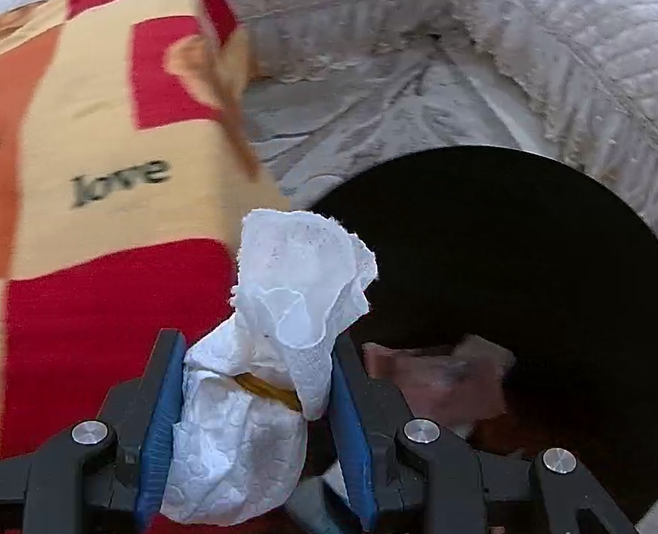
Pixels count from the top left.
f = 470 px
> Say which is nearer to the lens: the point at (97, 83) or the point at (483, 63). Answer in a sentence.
Comparing how far the point at (97, 83) and the point at (483, 63) are from the camera, the nearer is the point at (97, 83).
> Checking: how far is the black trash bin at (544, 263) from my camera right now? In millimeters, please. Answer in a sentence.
From where the picture was taken, the black trash bin at (544, 263) is about 243 millimetres away.
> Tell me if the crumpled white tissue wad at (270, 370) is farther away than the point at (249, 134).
No
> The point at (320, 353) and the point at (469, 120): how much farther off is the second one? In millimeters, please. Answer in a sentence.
The point at (469, 120) is farther from the camera than the point at (320, 353) by 817 millimetres.
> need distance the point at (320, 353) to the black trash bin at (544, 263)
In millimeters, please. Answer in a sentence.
In the real scene, the point at (320, 353) and the black trash bin at (544, 263) are separated by 193 millimetres, point to point.
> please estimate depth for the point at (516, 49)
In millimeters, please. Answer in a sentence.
Looking through the camera, the point at (516, 49) is about 810 millimetres away.
